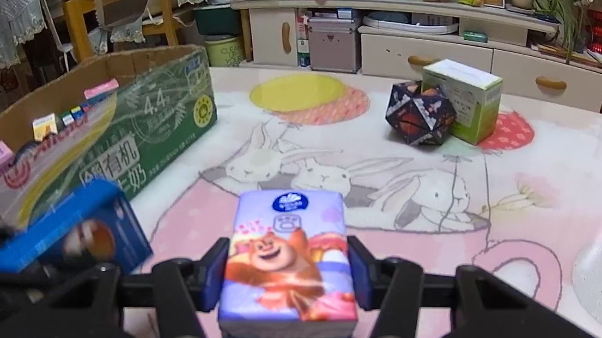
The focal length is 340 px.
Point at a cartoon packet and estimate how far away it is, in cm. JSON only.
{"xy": [287, 287], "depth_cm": 9.7}
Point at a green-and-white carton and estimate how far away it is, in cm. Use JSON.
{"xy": [475, 91], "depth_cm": 30.4}
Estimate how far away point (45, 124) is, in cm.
34.8
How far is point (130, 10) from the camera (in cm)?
148.9
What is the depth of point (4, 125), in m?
0.31
